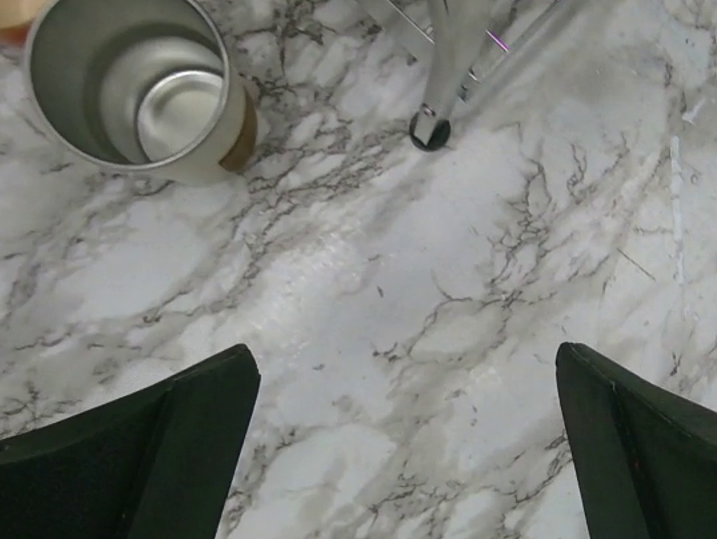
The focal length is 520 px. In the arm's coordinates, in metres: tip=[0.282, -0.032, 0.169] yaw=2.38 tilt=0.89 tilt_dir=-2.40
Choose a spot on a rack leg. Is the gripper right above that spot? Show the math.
Rack leg: pixel (445, 44)
Going straight down, the gripper lands at: (393, 327)
Offset right in the image ~ 0.014 m
Offset up in the image ~ 0.099 m
Image right, in the arm's axes = (cos(yaw), sin(yaw)) = (cos(2.38), sin(2.38)) = (-0.724, 0.690)
Image up, in the arm's axes = (-sin(yaw), cos(yaw)) = (-0.690, -0.724)
Move = offset right * image right + offset up * image up = 0.014 * (-0.724, 0.690) + 0.099 * (-0.690, -0.724) = (-0.078, -0.062) m
Target = tip + move = (0.282, -0.032) + (-0.078, -0.062) = (0.204, -0.094) m
Length of the move = sqrt((-0.078)**2 + (-0.062)**2) = 0.100 m
Lined up (within 0.02 m)? 0.100 >= 0.02, so no
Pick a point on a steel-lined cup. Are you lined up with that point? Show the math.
Steel-lined cup: pixel (133, 79)
Going straight down, the gripper lands at: (393, 327)
Offset right in the image ~ -0.136 m
Offset up in the image ~ 0.131 m
Image right, in the arm's axes = (cos(yaw), sin(yaw)) = (cos(2.38), sin(2.38)) = (-0.724, 0.690)
Image up, in the arm's axes = (-sin(yaw), cos(yaw)) = (-0.690, -0.724)
Move = offset right * image right + offset up * image up = -0.136 * (-0.724, 0.690) + 0.131 * (-0.690, -0.724) = (0.008, -0.189) m
Target = tip + move = (0.282, -0.032) + (0.008, -0.189) = (0.290, -0.221) m
Length of the move = sqrt(0.008**2 + (-0.189)**2) = 0.189 m
Lined up (within 0.02 m)? 0.189 >= 0.02, so no
